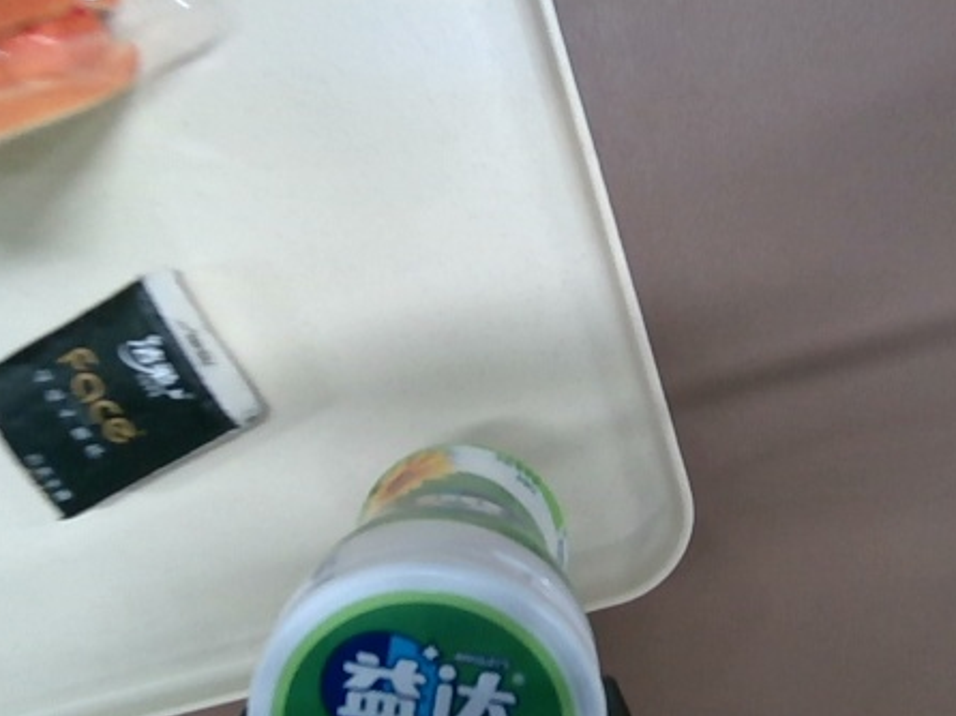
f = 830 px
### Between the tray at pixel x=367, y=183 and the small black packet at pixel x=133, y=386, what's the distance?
9.5 cm

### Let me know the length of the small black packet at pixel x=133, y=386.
7.3 cm

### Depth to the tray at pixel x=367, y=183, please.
25.6 cm

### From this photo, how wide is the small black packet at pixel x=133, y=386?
5.2 cm

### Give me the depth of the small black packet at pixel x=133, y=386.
25.1 cm

